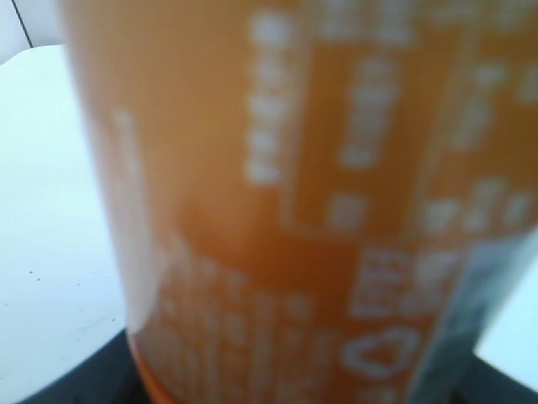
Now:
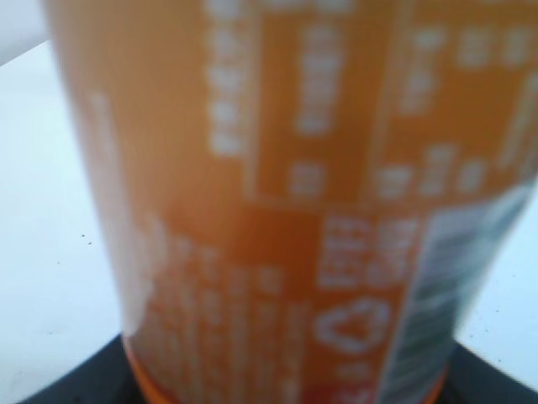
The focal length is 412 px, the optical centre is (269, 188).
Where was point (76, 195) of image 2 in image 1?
[22, 230]
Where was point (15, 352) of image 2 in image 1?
out of view
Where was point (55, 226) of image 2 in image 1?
[2, 265]
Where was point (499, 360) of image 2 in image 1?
hidden
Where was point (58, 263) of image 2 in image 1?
[6, 303]
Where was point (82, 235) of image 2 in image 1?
[30, 271]
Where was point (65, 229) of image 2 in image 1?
[12, 267]
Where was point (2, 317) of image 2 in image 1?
out of view
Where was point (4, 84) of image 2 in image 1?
out of view
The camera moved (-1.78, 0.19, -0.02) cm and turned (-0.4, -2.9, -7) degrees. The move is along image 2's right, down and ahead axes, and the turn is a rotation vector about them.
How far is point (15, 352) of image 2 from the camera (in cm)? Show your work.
Same point in image 1: out of view, so can't triangulate
Estimated depth ≈ 17.4 cm
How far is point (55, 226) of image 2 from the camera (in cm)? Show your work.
Same point in image 1: (2, 265)
Lens distortion: small
Without the rotation = (2, 265) rotated by (0.4, 2.9, 7) degrees = (24, 229)
Parallax in x = 24 − 55 = -31 px
Pixels from centre = 24 − 269 = -245 px
Depth = (focal length × move right − pixels from centre × move ahead) / parallax = (412 × (-1.78) − (-245) × (-0.02)) / (-31) = (-733.36 − 4.9) / (-31) = -738.26 / (-31) = 23.8 cm
